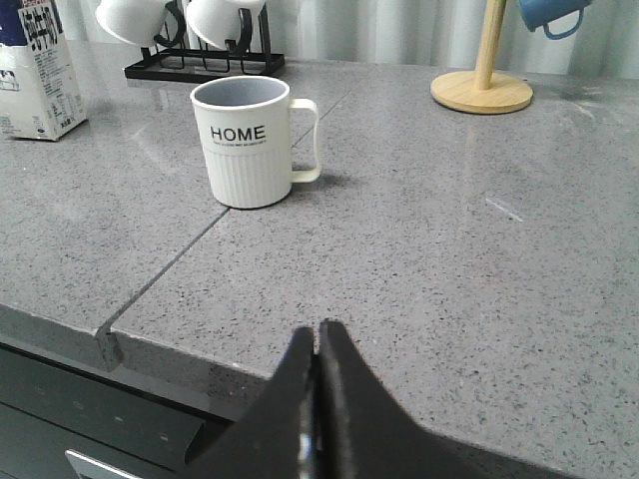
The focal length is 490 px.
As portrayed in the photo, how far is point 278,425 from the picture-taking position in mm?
73

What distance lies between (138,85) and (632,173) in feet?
2.138

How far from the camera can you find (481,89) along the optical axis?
2.077 feet

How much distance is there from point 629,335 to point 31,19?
607 millimetres

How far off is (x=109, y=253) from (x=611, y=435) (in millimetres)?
356

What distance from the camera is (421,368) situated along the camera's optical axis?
28.9 centimetres

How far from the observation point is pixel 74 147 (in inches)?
22.37

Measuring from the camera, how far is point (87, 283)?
0.365 metres

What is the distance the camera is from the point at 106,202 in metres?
0.462

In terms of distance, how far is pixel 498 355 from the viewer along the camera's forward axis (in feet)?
0.965

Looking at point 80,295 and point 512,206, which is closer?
point 80,295

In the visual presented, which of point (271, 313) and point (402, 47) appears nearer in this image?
point (271, 313)

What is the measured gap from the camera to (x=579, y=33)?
70.9 centimetres

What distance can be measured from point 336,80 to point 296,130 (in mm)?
189

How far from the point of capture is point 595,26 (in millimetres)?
699

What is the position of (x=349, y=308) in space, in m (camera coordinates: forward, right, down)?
(0.331, 0.022, 0.055)

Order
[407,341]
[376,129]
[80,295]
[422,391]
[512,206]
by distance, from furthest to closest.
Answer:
[376,129], [512,206], [80,295], [407,341], [422,391]

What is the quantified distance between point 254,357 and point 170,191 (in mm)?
233

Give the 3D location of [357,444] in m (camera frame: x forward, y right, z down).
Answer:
(0.067, 0.006, 0.030)

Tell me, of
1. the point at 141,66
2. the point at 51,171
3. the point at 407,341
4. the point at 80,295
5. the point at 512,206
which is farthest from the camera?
the point at 141,66

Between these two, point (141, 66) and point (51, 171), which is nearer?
point (51, 171)

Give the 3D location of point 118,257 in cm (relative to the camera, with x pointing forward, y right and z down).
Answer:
(38.9, -15.6, 2.4)

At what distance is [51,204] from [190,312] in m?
0.221
